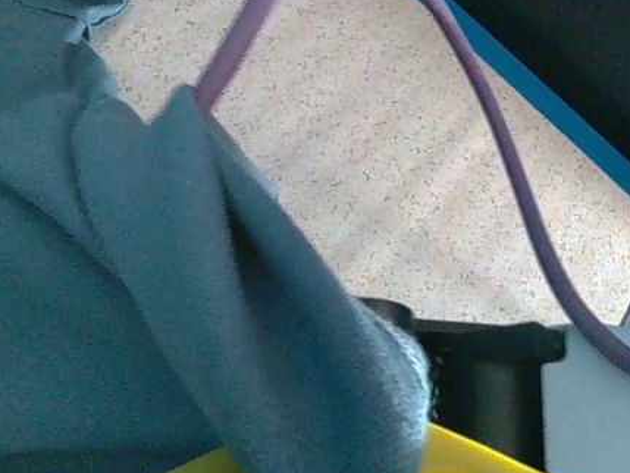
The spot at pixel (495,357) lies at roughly 19.0 cm from the camera.
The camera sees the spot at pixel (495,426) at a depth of 18.1 cm.
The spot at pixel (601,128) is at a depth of 57.4 cm.
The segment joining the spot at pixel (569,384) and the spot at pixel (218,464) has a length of 13.4 cm.
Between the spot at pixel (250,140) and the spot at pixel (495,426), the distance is 31.8 cm.
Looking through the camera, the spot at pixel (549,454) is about 16.8 cm away.
